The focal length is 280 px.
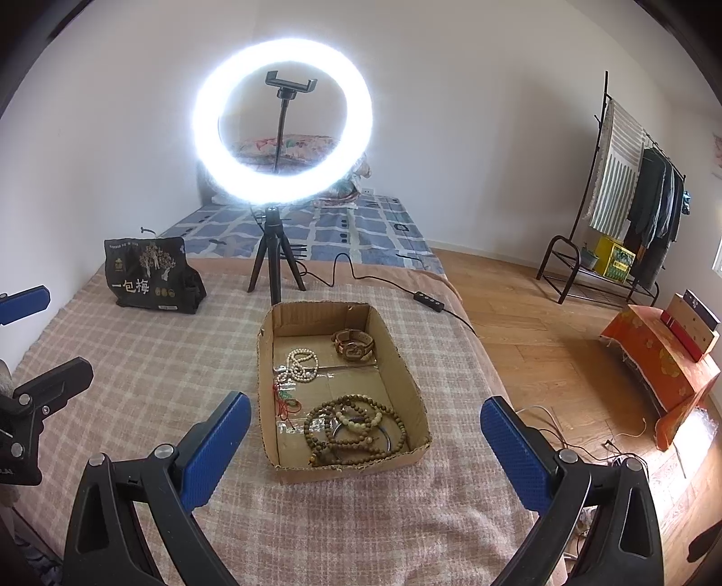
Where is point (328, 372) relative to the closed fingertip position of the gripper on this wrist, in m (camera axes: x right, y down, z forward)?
(-0.051, 0.049, 0.264)

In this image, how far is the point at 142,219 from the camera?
69.9cm

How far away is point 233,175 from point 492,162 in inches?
68.14

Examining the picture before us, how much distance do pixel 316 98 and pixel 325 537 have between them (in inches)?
70.80

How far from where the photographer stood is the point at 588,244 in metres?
1.512

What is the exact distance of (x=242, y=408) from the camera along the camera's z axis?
0.101 m

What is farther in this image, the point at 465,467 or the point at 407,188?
the point at 407,188

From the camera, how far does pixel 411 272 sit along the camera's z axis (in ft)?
2.357

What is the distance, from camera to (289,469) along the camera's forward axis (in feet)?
0.703

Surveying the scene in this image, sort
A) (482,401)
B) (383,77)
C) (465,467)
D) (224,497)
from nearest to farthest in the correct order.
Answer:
1. (224,497)
2. (465,467)
3. (482,401)
4. (383,77)

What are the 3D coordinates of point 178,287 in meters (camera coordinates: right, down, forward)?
(-0.337, -0.046, 0.425)

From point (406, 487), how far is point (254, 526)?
173mm

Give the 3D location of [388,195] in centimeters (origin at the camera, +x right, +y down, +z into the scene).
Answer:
(16.4, -74.3, 164.3)

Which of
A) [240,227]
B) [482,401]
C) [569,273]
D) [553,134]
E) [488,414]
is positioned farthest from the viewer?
[569,273]

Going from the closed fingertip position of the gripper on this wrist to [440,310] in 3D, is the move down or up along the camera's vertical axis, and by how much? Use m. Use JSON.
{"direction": "up", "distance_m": 0.041}

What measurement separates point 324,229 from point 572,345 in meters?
1.312

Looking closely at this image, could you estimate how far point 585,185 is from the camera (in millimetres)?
1480

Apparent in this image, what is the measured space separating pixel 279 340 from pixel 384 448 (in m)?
0.237

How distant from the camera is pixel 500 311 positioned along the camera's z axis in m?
1.289

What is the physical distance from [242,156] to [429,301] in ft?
3.335

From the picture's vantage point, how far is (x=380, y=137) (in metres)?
1.423

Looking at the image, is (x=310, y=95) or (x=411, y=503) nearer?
(x=411, y=503)

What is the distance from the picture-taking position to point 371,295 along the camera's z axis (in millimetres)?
593

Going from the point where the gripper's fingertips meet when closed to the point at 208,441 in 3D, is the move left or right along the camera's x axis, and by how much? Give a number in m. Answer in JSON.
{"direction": "left", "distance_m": 0.051}

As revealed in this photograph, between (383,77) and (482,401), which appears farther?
(383,77)

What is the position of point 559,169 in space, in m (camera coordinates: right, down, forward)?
(1.435, -1.046, 1.447)

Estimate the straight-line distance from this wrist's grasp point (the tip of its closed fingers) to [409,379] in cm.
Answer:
21.3
